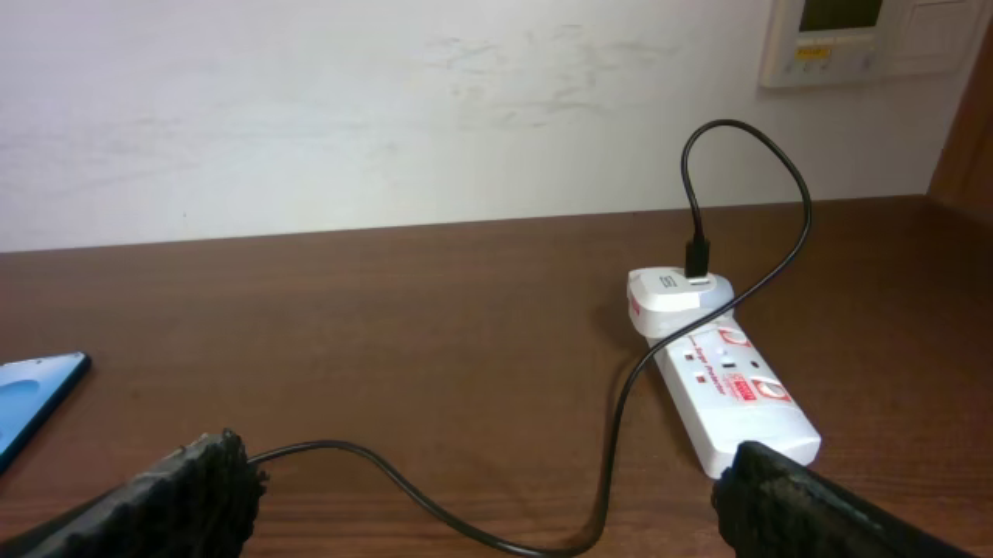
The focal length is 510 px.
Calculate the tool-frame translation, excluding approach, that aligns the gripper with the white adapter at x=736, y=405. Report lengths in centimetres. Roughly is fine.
Shift 14 cm to the right and 12 cm down.
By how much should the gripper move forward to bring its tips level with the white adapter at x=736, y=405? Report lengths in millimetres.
Approx. 169 mm.
